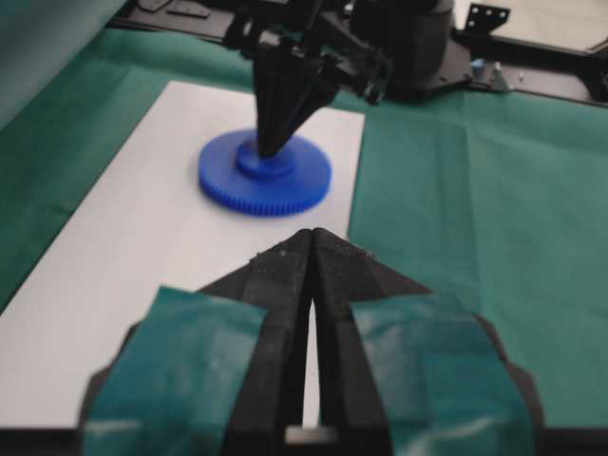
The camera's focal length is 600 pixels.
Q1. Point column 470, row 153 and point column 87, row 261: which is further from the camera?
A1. Point column 470, row 153

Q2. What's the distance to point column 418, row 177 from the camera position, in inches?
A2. Approximately 21.9 in

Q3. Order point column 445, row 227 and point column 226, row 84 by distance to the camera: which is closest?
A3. Point column 445, row 227

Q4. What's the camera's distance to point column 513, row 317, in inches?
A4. Approximately 16.8 in

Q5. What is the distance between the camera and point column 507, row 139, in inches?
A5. Approximately 25.0 in

